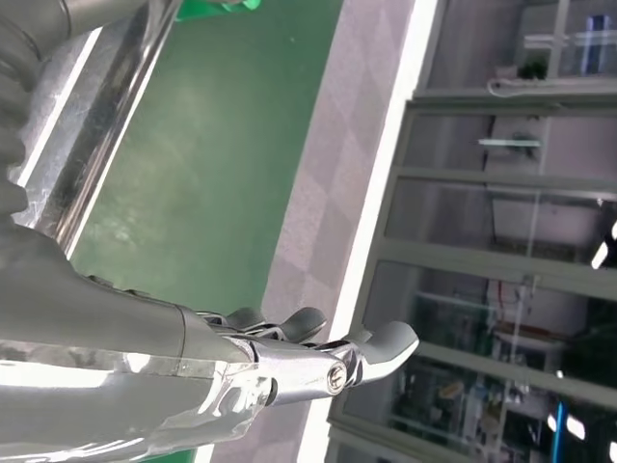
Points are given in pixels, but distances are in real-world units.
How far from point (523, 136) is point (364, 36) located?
1.20m

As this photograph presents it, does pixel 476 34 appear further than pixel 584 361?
Yes

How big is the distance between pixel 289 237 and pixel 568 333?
5.167ft

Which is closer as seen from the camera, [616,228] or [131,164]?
[131,164]

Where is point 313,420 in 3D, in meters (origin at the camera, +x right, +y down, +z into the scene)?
(0.030, 1.060, 2.314)

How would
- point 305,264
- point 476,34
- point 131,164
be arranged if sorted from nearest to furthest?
1. point 131,164
2. point 305,264
3. point 476,34

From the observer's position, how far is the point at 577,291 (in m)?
2.18

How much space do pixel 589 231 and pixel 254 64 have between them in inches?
95.16

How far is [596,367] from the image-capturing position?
2.09 meters

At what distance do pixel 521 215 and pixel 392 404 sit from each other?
1376 mm

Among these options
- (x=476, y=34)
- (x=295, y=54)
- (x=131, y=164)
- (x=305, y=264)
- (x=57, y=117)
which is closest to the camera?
(x=57, y=117)

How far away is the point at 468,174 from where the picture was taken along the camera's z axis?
8.597 ft

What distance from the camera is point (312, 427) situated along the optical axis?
2310mm

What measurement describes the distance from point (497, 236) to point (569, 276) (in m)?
0.45

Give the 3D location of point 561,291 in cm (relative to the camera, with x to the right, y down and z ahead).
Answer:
(136.7, 32.6, 223.0)

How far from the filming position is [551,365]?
2.18m

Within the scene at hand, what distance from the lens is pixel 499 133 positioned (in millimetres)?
2689

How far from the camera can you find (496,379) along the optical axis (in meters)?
2.26

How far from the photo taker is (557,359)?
2.18 metres

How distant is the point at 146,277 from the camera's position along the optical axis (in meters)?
0.46

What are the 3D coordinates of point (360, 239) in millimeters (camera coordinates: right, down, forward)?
(309, 50, 2494)

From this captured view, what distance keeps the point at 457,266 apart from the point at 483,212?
16.12 inches

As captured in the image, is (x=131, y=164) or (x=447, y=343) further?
(x=447, y=343)
